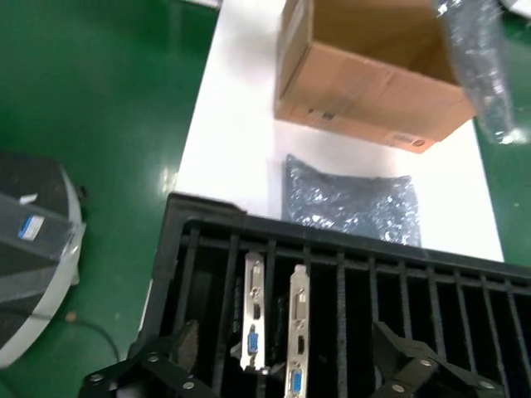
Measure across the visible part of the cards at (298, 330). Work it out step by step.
True size ≈ 1.8 cm
Edges: (288, 330), (309, 332)
Apparent size = √((309 − 288)² + (332 − 330)²) = 21 px
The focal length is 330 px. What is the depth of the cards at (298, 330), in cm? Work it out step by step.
Distance from the camera = focal length × true size / apparent size = 330 × 1.8 / 21 = 28.3 cm
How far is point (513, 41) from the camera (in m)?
2.475
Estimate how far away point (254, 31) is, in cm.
64.5
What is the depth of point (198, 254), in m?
0.336
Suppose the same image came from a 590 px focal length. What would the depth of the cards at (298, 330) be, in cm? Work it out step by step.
Distance from the camera = focal length × true size / apparent size = 590 × 1.8 / 21 = 50.6 cm
